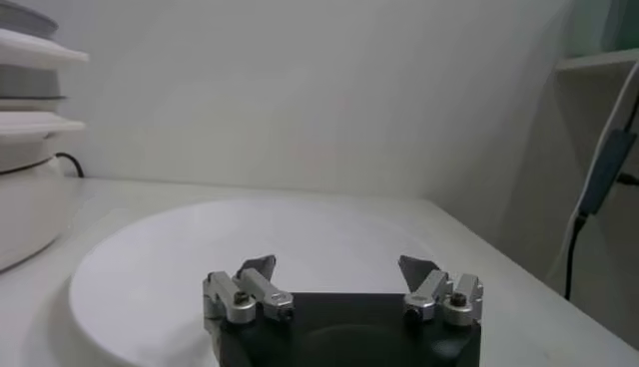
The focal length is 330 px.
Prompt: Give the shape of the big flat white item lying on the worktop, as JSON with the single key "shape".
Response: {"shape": "round"}

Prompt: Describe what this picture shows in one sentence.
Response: A black and silver gripper faces a white worktop against a plain pale wall, with a stacked white and grey item on the left and cables hanging on the right.

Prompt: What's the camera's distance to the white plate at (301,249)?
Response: ~14.8 in

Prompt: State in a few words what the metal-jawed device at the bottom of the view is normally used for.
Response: grasping and holding objects

